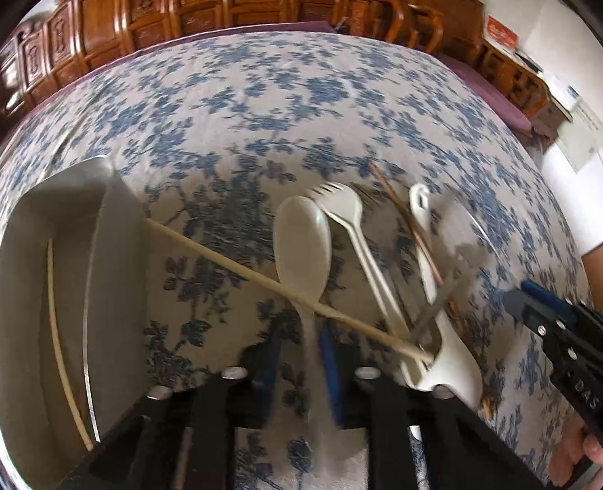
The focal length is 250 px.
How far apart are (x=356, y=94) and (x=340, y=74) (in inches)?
2.24

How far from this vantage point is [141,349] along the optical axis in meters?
0.108

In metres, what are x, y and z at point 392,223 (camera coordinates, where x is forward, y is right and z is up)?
(0.164, 0.063, 0.016)

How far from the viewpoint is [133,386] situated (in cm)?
8.6

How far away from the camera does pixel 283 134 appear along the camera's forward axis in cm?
19.6

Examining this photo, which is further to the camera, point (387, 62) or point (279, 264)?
point (387, 62)

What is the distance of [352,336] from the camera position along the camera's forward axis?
13.0 cm

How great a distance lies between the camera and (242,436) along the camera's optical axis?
3.90 inches

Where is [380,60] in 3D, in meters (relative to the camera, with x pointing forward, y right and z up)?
(0.320, 0.131, 0.316)

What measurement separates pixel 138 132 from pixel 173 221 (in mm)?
136

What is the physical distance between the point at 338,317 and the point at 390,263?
0.163 feet

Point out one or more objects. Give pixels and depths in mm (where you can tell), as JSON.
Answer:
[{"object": "grey tray", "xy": [31, 215]}, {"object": "white fork", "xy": [350, 219], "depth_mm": 140}, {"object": "pale chopstick", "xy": [260, 280], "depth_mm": 139}, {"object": "white plastic spoon", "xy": [301, 243], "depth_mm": 146}, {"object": "white ladle", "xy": [445, 345], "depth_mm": 112}, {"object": "metal slotted utensil", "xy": [442, 296], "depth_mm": 137}]

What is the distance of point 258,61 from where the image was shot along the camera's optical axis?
0.271 metres

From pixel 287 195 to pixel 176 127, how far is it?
138 mm

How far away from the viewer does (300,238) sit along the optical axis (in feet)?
0.481

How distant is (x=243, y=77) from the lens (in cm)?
24.5

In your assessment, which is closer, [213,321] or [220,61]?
[213,321]

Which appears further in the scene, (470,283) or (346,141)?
(346,141)
